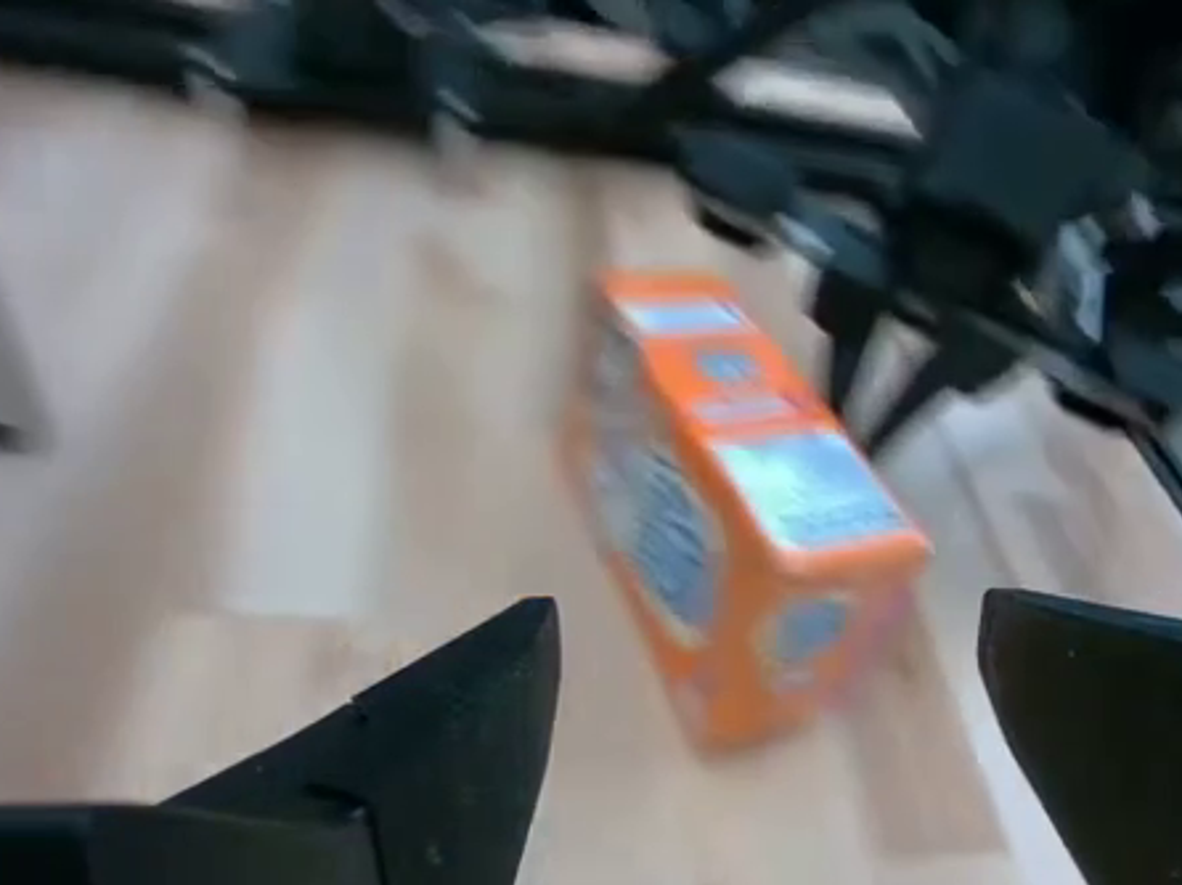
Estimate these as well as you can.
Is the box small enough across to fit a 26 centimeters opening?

Yes

